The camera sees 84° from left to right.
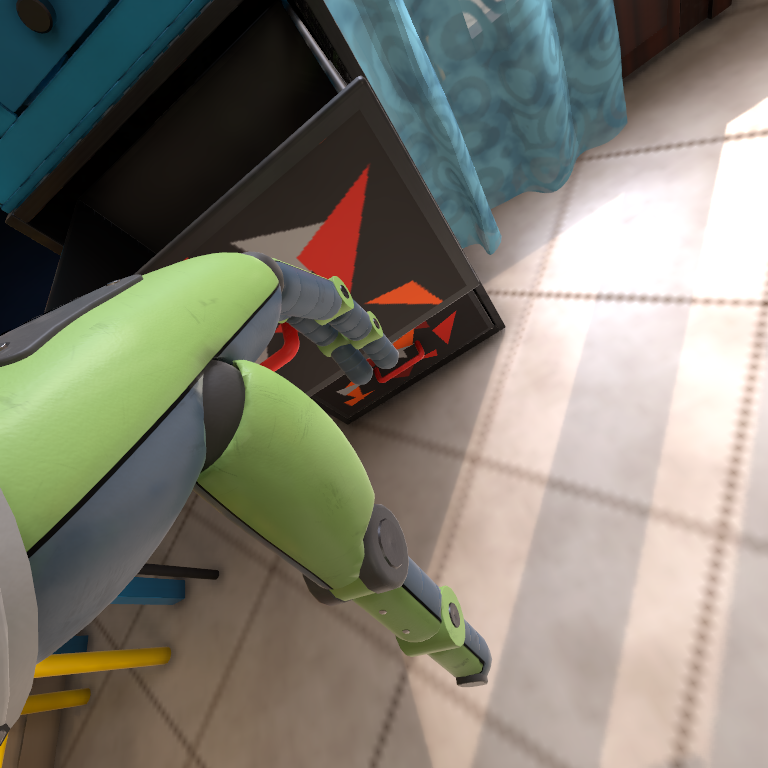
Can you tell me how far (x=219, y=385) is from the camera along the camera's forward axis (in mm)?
78

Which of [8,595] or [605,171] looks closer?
[8,595]

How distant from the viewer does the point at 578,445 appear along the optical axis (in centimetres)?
65.4

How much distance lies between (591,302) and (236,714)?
3.165ft

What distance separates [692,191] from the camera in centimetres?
73.0

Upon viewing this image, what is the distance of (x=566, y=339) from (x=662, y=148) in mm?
422

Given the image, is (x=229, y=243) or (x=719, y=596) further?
(x=719, y=596)

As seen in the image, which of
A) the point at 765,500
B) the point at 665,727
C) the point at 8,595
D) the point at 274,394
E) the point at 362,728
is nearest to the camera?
the point at 8,595

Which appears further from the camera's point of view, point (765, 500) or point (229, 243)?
point (765, 500)

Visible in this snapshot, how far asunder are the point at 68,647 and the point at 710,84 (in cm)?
181.8

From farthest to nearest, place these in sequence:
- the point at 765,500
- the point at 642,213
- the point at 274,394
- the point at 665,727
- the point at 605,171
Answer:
the point at 605,171 → the point at 642,213 → the point at 765,500 → the point at 665,727 → the point at 274,394

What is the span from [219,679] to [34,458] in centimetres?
97.8

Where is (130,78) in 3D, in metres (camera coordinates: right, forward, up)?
(-0.230, 0.386, 0.278)

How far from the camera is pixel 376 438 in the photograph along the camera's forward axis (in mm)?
854

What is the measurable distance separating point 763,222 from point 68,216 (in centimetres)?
96.7

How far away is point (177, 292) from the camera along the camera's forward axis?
84mm

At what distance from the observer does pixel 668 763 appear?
1.539ft

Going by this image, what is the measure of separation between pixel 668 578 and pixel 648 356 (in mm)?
316

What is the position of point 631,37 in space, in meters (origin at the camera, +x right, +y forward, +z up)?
(0.486, 0.834, 0.681)

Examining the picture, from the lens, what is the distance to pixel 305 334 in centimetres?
20.8

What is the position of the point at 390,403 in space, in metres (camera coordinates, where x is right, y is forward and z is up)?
(0.013, 0.873, -0.040)

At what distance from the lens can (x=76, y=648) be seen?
3.336 feet

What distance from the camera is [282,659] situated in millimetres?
759
